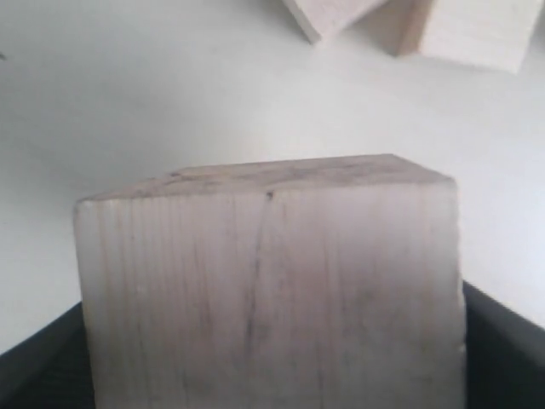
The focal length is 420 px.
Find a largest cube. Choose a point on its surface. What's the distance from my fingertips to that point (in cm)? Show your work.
Where the fingertips would meet: pixel (276, 306), depth: about 12.0 cm
Largest cube: pixel (281, 285), depth: about 7.0 cm
Ahead = object depth - fingertip depth = 7.0 - 12.0 = -5.0 cm
Right of the fingertips: about 0.0 cm
Down from the fingertips: about -1.7 cm
Straight-line distance = sqrt(ahead^2 + right^2 + down^2) = sqrt((-5.0)^2 + 0.0^2 + (-1.7)^2) = 5.3 cm
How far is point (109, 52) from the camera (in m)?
0.213
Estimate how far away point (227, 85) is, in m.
0.213
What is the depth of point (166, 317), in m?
0.073
